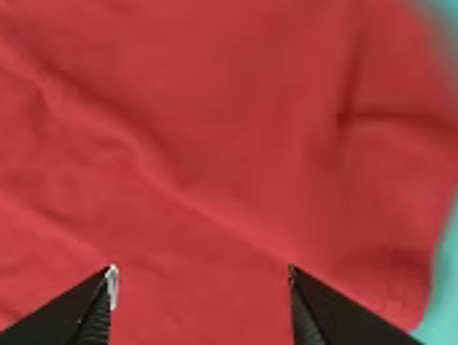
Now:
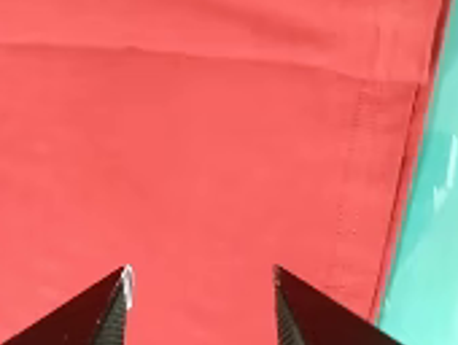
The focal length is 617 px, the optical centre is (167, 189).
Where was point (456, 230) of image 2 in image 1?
out of view
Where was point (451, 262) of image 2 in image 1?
out of view
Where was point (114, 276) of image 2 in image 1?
on the gripper
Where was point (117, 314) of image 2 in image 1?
on the gripper
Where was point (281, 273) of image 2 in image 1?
on the gripper
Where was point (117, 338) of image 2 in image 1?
on the gripper
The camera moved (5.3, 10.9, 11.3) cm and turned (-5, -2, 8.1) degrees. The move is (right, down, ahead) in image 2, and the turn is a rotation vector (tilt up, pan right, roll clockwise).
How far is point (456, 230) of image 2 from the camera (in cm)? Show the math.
Match in image 1: out of view, so can't triangulate
Depth by eye ≈ 25.7 cm
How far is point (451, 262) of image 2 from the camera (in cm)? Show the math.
Match in image 1: out of view, so can't triangulate
Depth by eye ≈ 26.0 cm
